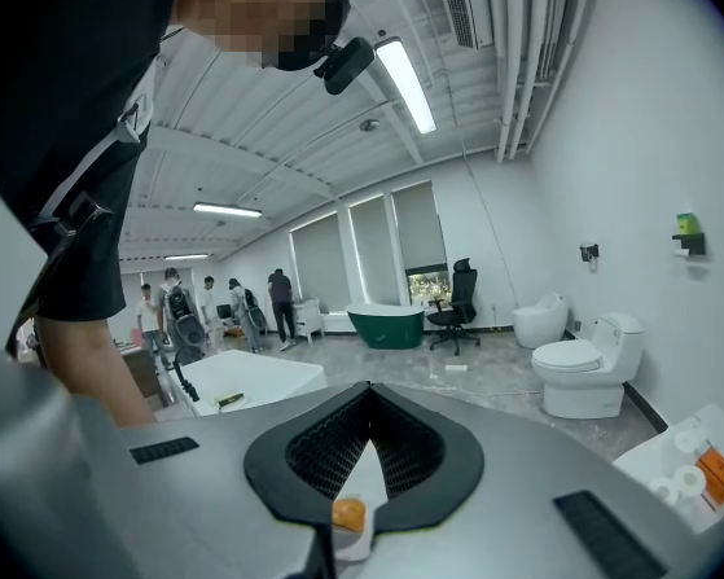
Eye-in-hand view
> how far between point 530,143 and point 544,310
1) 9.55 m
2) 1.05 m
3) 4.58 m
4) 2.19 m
4) 2.19 m
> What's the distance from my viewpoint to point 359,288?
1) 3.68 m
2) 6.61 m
1) 3.68 m
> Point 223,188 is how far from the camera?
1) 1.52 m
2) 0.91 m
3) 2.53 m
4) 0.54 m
3) 2.53 m
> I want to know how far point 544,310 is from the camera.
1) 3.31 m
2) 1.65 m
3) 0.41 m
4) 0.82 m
2) 1.65 m
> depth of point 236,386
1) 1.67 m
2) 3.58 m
1) 1.67 m
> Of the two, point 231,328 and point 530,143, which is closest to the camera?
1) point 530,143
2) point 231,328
1) point 530,143
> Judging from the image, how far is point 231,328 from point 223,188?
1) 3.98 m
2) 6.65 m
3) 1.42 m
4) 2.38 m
1) 3.98 m
